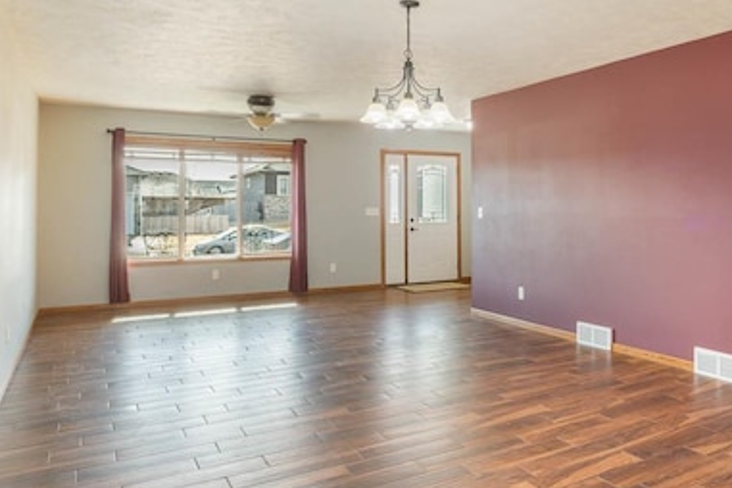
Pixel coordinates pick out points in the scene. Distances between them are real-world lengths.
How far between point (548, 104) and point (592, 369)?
261 centimetres

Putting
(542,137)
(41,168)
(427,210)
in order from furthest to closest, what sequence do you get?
1. (427,210)
2. (41,168)
3. (542,137)

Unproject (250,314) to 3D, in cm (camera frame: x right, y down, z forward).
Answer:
(-131, 81, 749)

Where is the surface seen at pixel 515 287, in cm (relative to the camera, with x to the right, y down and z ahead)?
(161, 45, 621)

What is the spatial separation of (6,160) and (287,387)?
8.12 ft

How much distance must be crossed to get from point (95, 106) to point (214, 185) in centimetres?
171

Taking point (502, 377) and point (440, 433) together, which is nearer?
point (440, 433)

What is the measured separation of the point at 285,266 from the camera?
29.3 ft

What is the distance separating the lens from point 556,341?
5.43 m

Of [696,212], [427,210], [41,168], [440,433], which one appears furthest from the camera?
[427,210]

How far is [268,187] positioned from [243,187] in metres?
0.35

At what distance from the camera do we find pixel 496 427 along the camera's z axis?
339cm

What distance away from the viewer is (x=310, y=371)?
15.6 feet

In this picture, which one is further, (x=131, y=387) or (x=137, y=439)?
(x=131, y=387)

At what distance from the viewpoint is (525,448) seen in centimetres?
307

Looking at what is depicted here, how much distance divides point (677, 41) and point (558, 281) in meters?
2.46

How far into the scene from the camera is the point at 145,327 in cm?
684

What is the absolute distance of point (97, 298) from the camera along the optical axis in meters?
8.06

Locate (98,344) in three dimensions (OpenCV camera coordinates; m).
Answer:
(-2.40, 0.90, 6.06)

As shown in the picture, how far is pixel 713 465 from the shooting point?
2717 millimetres

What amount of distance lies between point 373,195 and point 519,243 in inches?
140

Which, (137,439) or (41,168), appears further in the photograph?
(41,168)

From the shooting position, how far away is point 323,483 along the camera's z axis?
287cm
